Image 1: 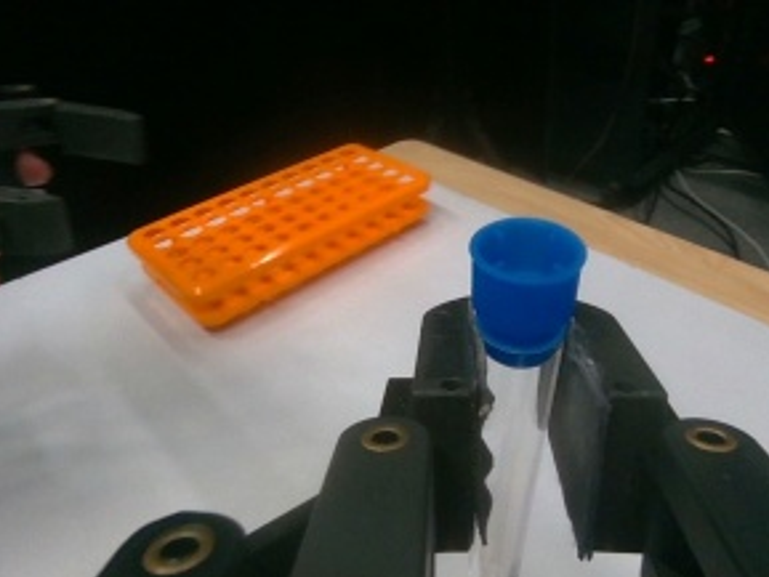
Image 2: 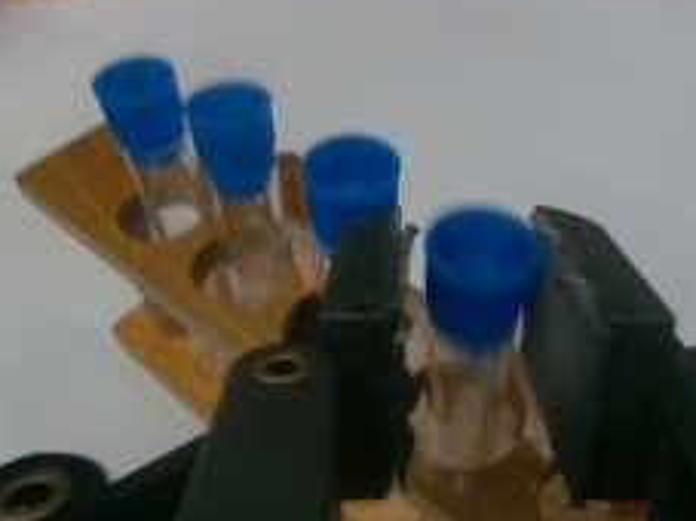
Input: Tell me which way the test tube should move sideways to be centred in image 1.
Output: left
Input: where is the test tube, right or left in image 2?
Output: left
